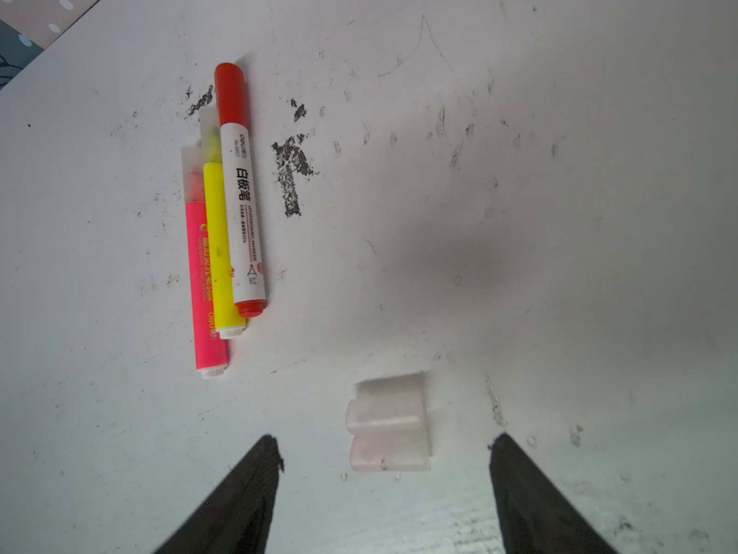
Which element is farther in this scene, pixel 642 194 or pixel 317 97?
pixel 317 97

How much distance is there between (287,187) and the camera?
0.19m

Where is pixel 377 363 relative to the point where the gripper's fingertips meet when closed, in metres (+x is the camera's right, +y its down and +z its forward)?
(0.000, -0.008, 0.064)

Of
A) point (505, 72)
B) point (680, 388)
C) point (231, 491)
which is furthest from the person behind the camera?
point (505, 72)

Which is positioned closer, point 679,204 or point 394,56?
point 679,204

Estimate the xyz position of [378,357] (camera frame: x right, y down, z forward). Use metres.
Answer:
(0.006, 0.038, 0.159)

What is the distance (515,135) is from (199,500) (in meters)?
0.26

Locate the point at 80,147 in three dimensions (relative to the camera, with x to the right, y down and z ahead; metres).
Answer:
(-0.229, -0.096, 0.260)

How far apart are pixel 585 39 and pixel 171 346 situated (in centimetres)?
27.8

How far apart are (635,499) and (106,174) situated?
1.190 feet

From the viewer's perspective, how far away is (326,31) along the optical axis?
18.7cm

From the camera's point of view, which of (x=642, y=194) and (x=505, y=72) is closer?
(x=642, y=194)

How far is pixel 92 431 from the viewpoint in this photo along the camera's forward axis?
0.743 feet

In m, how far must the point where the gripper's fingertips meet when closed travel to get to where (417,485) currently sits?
0.07

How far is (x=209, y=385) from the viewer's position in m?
0.20

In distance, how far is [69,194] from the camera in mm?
259

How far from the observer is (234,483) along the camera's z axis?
76 mm

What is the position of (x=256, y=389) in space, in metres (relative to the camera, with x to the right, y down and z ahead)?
(-0.063, 0.060, 0.183)

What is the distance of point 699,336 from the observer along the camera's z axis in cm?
11.4

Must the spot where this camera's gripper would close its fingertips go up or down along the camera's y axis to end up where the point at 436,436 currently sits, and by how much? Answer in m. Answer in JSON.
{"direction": "down", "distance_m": 0.022}

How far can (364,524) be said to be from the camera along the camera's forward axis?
15.5cm

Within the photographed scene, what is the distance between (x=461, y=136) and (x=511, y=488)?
0.14m

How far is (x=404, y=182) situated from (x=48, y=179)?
304 mm

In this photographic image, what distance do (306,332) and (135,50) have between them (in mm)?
251

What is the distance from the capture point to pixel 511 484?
79 millimetres

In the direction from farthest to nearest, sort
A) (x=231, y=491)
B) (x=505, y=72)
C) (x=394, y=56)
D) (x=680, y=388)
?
(x=394, y=56) > (x=505, y=72) > (x=680, y=388) > (x=231, y=491)

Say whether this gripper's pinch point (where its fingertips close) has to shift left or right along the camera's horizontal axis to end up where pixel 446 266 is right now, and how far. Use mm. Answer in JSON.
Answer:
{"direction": "right", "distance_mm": 34}
